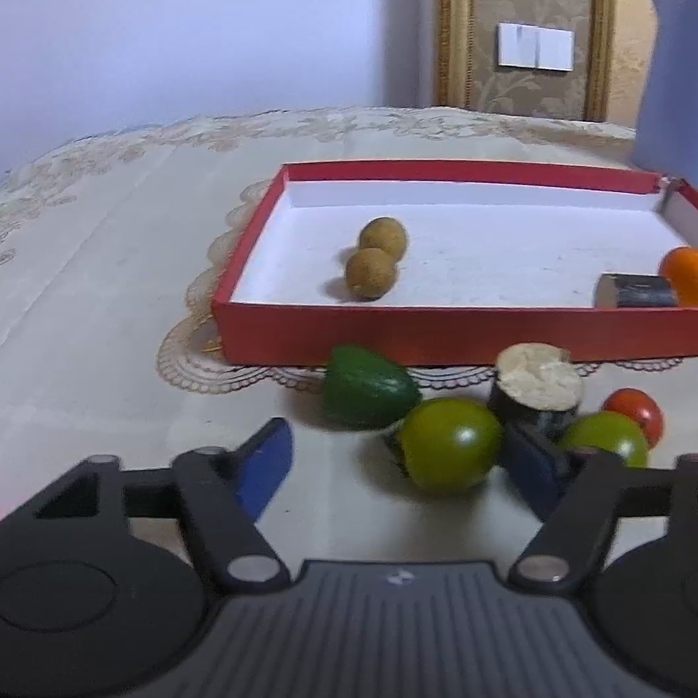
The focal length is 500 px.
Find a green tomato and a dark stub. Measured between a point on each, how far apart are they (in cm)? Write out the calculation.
Green tomato: pixel (449, 443), depth ≈ 14.6 cm
Dark stub: pixel (536, 392), depth ≈ 16.2 cm
Difference across the image ≈ 3.4 cm
Depth difference = 16.2 − 14.6 = 1.6 cm
Total distance = √(difference across the image² + depth difference²) = √(3.4² + 1.6²) = 3.8 cm
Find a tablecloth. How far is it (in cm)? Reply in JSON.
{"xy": [48, 299], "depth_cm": 25.6}
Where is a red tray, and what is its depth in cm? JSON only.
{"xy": [505, 331], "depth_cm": 20.1}
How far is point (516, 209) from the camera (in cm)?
35.5
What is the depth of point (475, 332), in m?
0.200
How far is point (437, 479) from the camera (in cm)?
14.6
